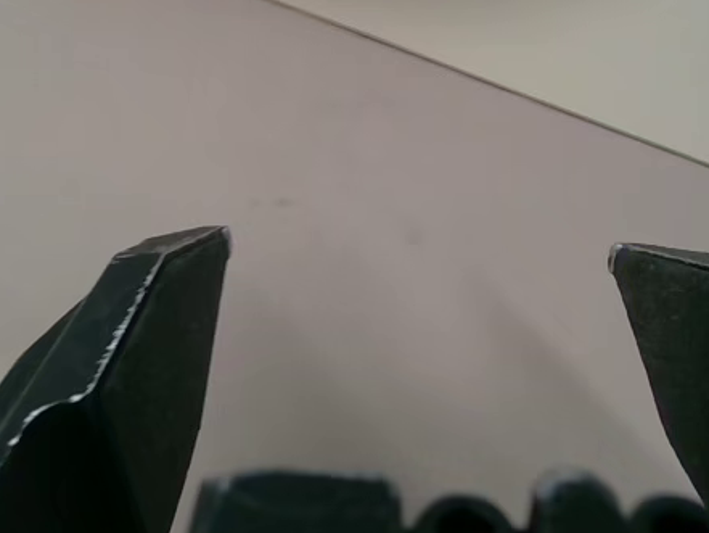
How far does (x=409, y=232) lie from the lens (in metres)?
0.19

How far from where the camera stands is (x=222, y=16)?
0.22m

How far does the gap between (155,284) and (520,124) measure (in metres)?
0.18

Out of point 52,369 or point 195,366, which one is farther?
point 195,366

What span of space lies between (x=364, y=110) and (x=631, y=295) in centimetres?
13.5

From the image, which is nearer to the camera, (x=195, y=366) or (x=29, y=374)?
(x=29, y=374)

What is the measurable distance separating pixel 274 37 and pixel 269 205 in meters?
0.07

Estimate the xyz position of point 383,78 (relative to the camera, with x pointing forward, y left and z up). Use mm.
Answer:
(222, -10, 67)

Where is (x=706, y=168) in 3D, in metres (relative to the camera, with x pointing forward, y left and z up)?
(0.236, -0.135, 0.037)

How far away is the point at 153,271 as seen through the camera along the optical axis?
7.3cm

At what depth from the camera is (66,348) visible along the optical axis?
6.4 centimetres

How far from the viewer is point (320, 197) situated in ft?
0.62

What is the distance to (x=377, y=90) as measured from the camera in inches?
8.60

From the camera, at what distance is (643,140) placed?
0.761 ft

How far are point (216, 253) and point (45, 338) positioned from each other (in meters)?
0.03

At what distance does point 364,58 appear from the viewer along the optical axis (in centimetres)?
22.5

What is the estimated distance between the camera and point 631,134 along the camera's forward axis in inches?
9.07

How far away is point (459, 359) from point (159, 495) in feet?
0.33

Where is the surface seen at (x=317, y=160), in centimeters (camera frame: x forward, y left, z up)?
(19.8, 1.2, 3.3)

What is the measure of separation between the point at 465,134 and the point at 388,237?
55 mm
